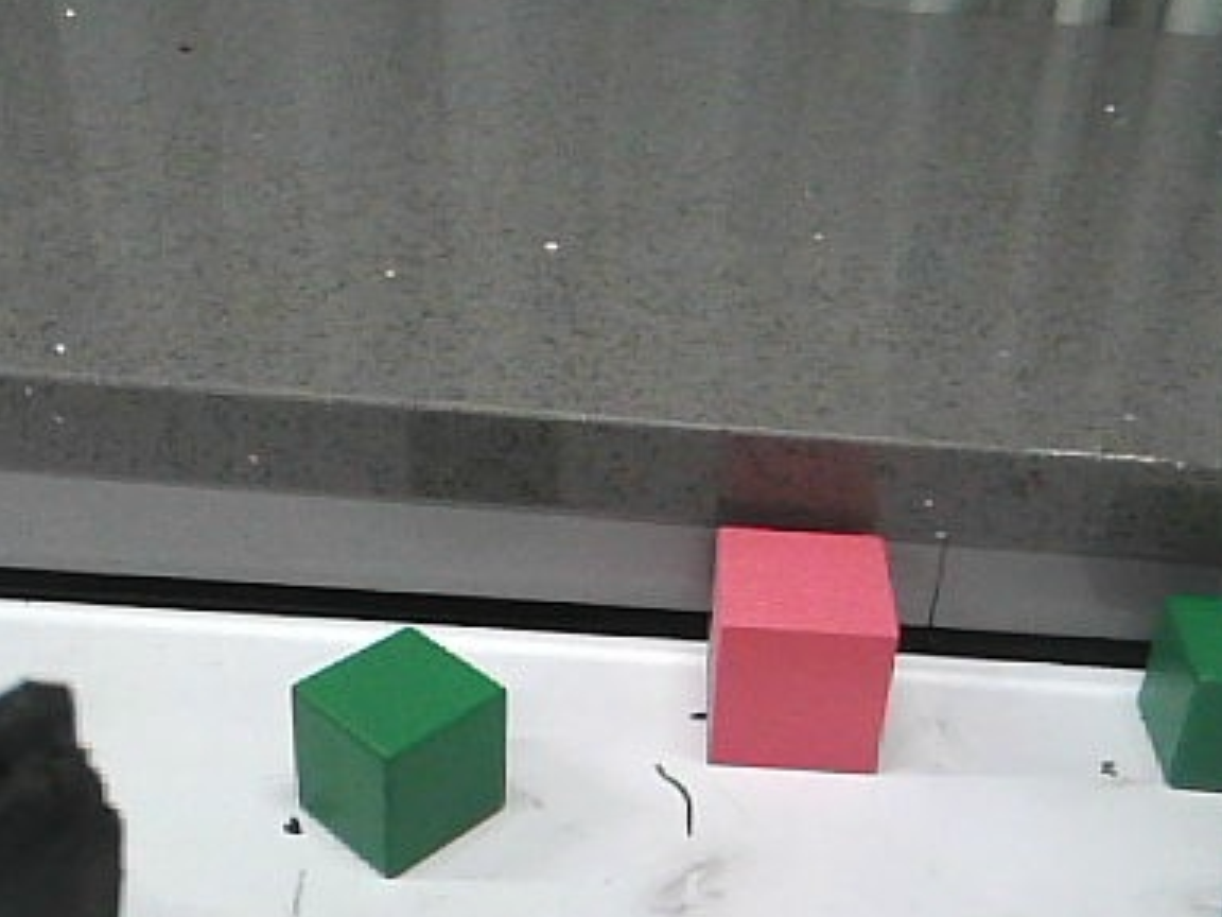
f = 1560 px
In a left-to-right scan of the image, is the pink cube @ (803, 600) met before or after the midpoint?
After

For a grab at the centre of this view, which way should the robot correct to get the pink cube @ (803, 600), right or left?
Right

